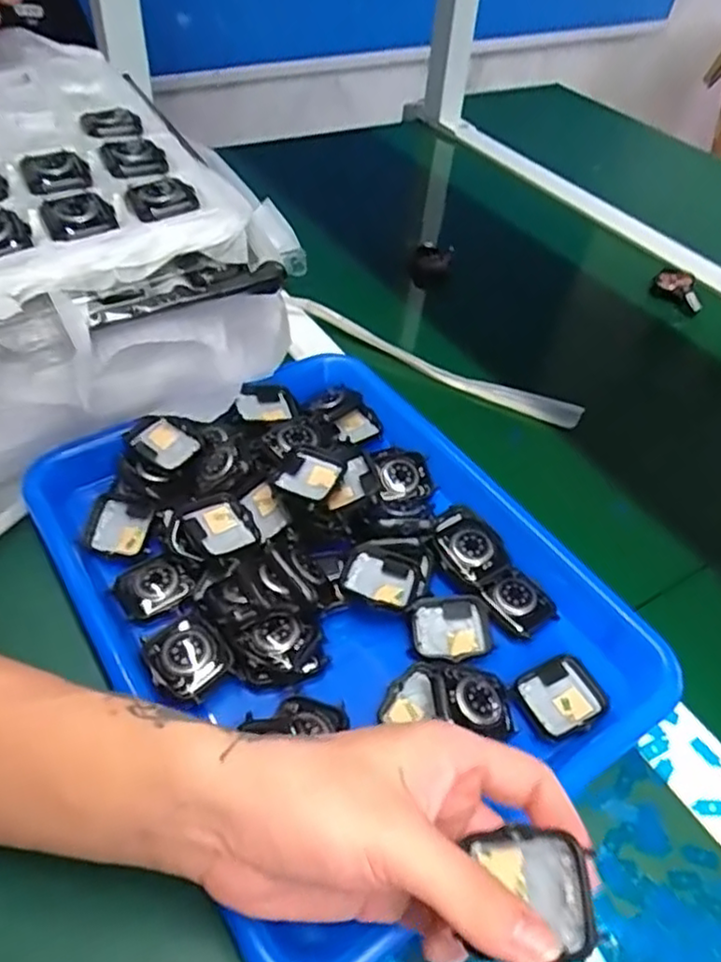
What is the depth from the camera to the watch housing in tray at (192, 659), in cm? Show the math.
Edge pixels: (152, 681), (224, 640)
Real span parallel to the image plane ≈ 4.3 cm
Span in pixels = sqrt((224 - 152)^2 + (681 - 640)^2) = 83 px
Focal length ≈ 670 px
Depth = focal length * real span / span in pixels = 670 * 4.3 / 83 = 34.7 cm
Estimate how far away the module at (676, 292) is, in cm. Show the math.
Edge pixels: (652, 280), (702, 306)
Real span parallel to the image plane ≈ 5.6 cm
Span in pixels = sqrt((702 - 652)^2 + (306 - 280)^2) = 56 px
Depth = focal length * real span / span in pixels = 670 * 5.6 / 56 = 67.0 cm
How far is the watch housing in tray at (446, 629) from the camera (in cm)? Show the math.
Edge pixels: (410, 629), (489, 629)
Real span parallel to the image plane ≈ 4.5 cm
Span in pixels = 489 - 410 = 79 px
Depth = focal length * real span / span in pixels = 670 * 4.5 / 79 = 38.2 cm
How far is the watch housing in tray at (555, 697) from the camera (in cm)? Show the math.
Edge pixels: (539, 665), (582, 731)
Real span parallel to the image plane ≈ 4.1 cm
Span in pixels = sqrt((582 - 539)^2 + (731 - 665)^2) = 79 px
Depth = focal length * real span / span in pixels = 670 * 4.1 / 79 = 34.8 cm
